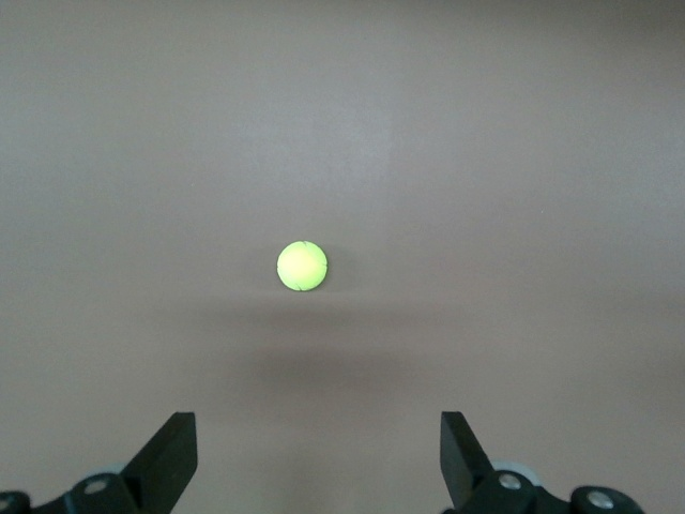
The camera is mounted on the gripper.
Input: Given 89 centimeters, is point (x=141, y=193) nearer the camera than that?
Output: yep
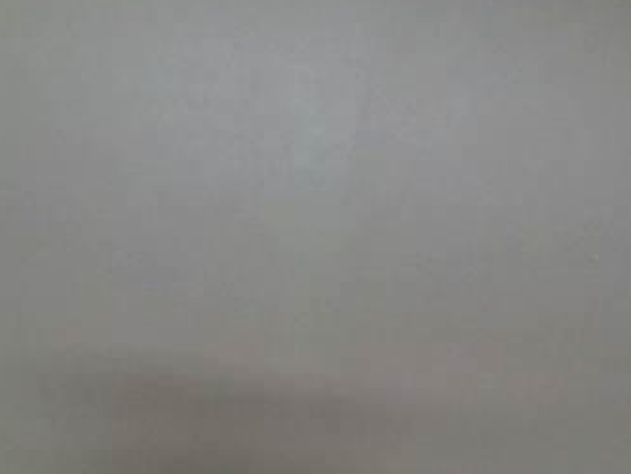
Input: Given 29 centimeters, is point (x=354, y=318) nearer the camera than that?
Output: nope
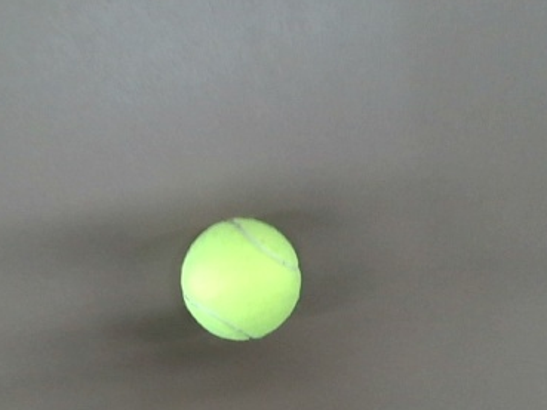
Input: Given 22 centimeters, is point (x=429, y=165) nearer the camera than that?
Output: nope
